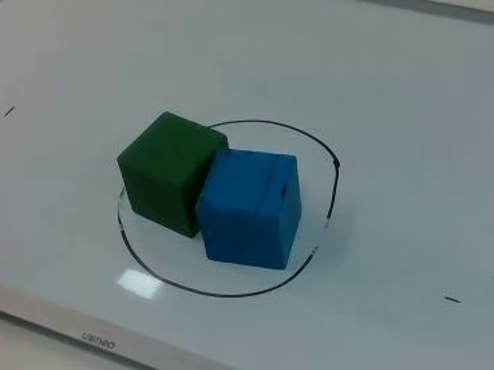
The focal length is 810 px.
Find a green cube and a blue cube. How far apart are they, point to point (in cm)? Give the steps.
Green cube: at (165, 165), depth ≈ 48.5 cm
Blue cube: at (248, 208), depth ≈ 45.3 cm
Offset across the image ≈ 5.7 cm
Depth offset = 48.5 − 45.3 = 3.2 cm
Total distance = √(offset across the image² + depth offset²) = √(5.7² + 3.2²) = 6.5 cm
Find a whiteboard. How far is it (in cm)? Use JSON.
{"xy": [471, 309], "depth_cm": 46.3}
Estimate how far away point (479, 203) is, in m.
0.517
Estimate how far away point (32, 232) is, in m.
0.529
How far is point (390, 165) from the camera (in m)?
0.544
